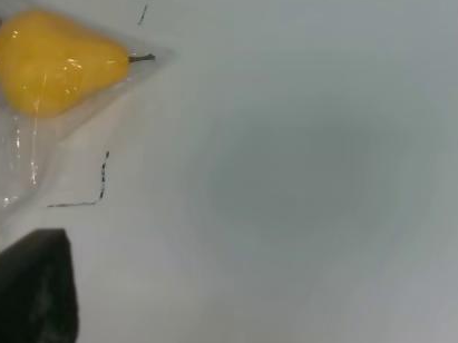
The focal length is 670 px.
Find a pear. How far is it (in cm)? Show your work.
Location: (55, 61)
Edge pixels: (43, 117), (83, 27)
Apparent size = sqrt((83 - 43)^2 + (117 - 27)^2) = 98 px
Physical size: about 7.2 cm
Depth = focal length * physical size / apparent size = 670 * 7.2 / 98 = 49.2 cm
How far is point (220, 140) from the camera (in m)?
0.485
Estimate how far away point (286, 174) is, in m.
0.462
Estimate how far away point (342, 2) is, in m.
0.588
